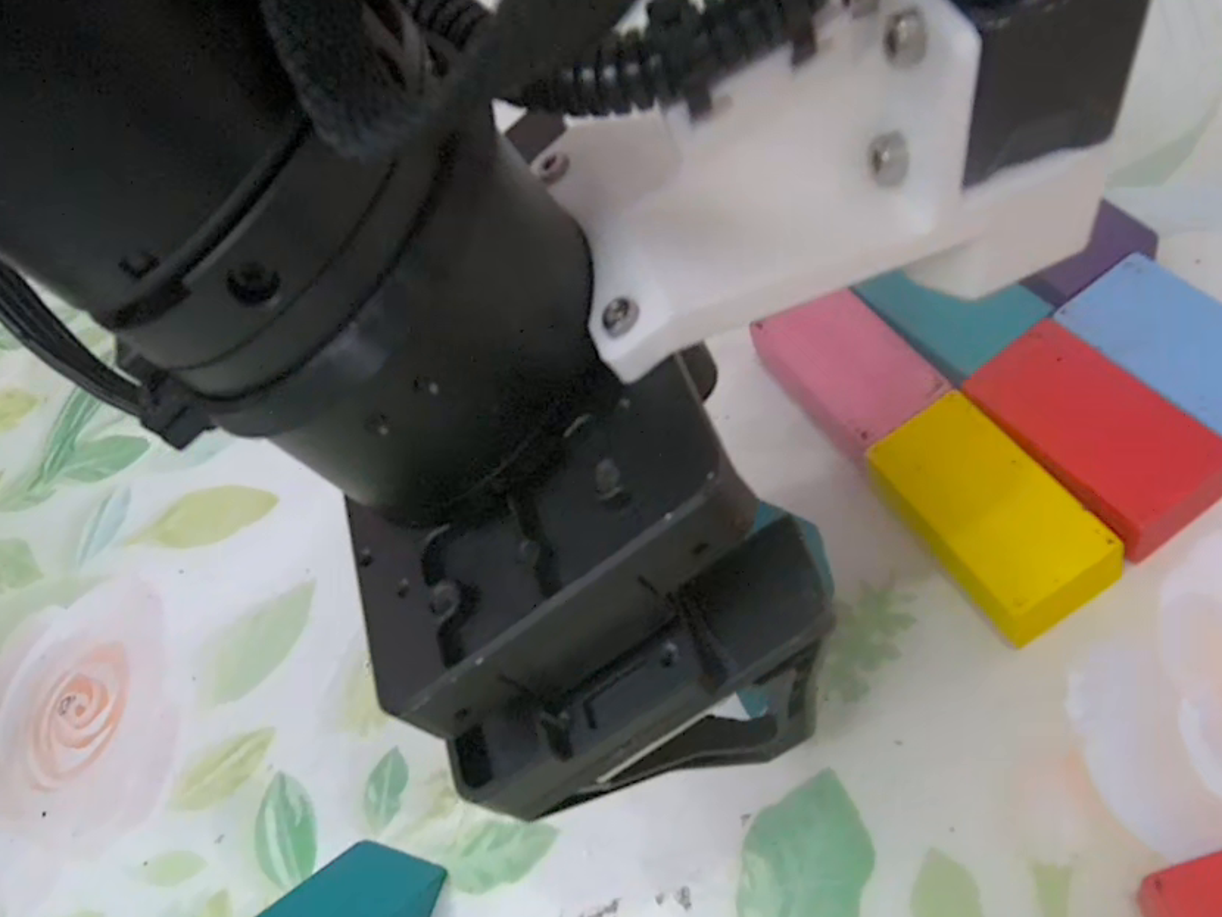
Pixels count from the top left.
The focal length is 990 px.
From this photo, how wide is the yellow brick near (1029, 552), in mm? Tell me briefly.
Just about 32 millimeters.
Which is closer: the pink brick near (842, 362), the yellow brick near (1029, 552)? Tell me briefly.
The yellow brick.
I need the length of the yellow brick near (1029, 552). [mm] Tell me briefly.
It measures roughly 59 millimeters.
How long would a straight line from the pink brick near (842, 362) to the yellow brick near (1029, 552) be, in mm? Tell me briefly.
Roughly 74 millimeters in a straight line.
